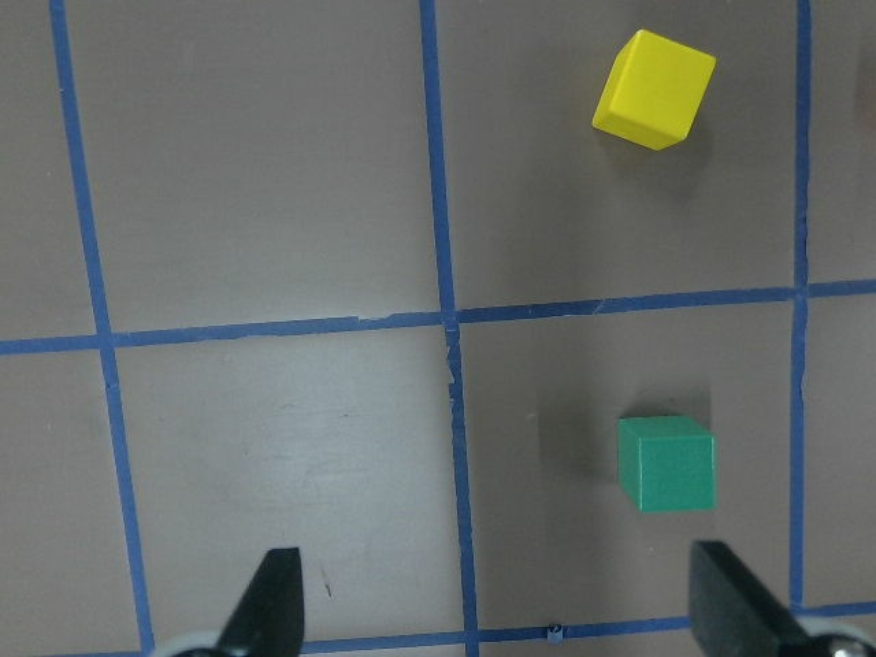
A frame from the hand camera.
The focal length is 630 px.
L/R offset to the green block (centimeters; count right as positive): +12.5
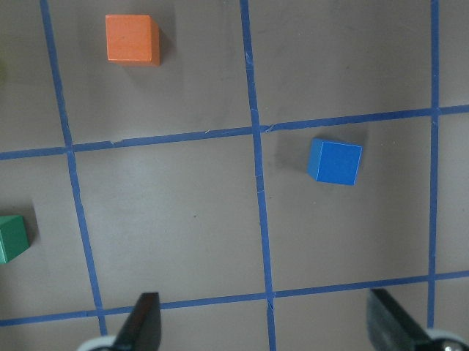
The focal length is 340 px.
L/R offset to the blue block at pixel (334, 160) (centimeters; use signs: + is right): +10.5
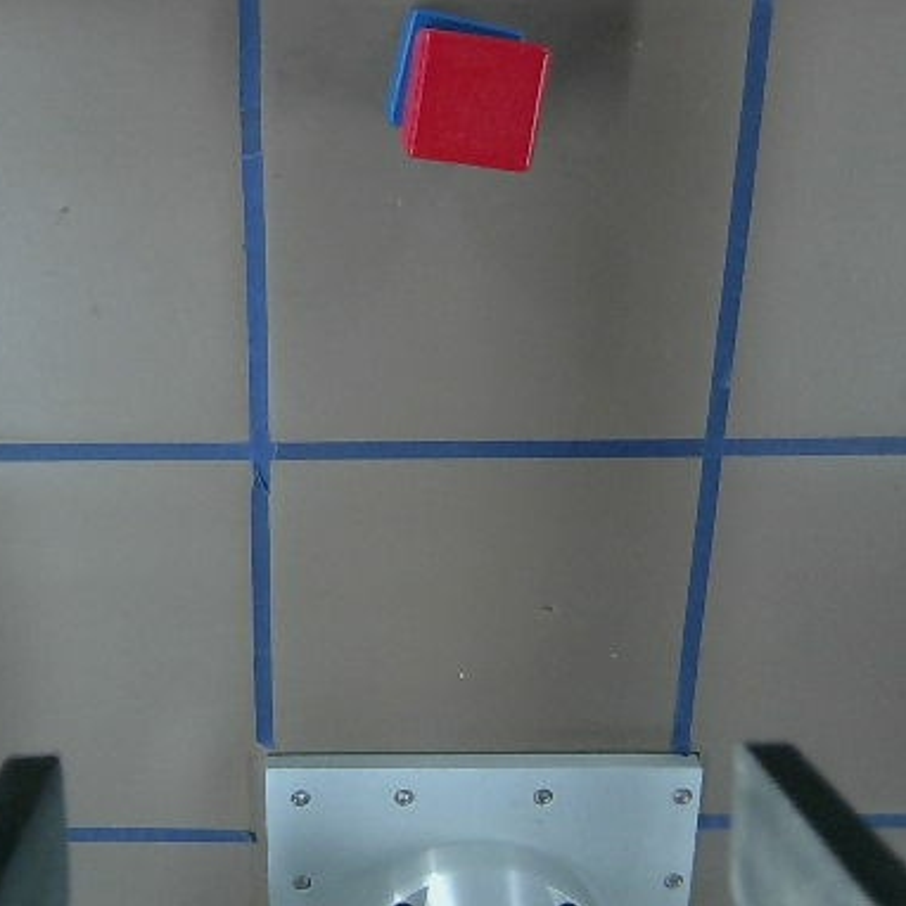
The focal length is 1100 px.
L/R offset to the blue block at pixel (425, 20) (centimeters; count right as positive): +3.6
